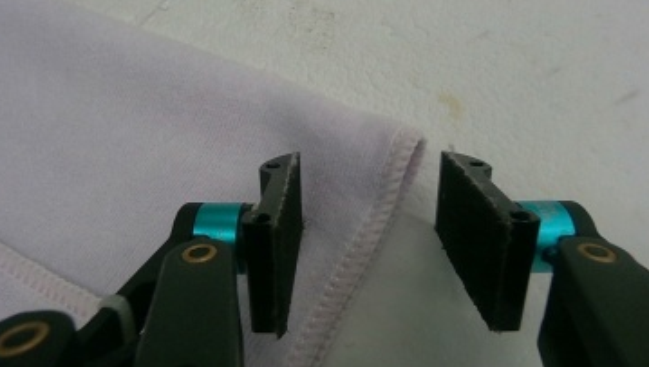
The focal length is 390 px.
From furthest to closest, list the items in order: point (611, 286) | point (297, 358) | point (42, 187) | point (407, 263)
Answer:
point (42, 187) → point (407, 263) → point (297, 358) → point (611, 286)

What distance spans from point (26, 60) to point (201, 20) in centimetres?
7.1

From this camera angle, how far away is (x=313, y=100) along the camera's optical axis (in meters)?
0.130

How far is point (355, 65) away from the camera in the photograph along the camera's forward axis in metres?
0.137

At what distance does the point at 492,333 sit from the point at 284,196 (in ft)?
0.207

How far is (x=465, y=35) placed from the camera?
13.8cm

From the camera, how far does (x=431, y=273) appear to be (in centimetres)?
10.4

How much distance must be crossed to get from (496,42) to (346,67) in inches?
2.11

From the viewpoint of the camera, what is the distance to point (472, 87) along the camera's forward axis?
0.128 metres

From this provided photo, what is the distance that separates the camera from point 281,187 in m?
0.080

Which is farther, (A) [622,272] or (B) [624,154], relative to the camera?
(B) [624,154]

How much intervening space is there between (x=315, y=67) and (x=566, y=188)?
0.290 ft

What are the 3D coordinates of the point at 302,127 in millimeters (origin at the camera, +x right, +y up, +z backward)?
(-6, 16, -112)

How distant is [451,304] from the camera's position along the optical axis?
0.100 meters

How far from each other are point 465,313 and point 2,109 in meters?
0.172

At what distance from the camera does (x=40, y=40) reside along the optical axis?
0.515ft

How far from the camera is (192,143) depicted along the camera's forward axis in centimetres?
13.0

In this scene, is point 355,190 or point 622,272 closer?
point 622,272

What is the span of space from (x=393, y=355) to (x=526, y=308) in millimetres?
35

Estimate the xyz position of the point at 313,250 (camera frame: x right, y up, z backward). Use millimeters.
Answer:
(-2, -16, -94)

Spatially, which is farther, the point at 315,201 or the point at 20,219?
the point at 20,219

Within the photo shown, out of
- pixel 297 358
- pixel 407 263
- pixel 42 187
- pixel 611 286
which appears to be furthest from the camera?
pixel 42 187

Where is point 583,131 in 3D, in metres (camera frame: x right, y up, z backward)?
(0.079, 0.016, -0.117)
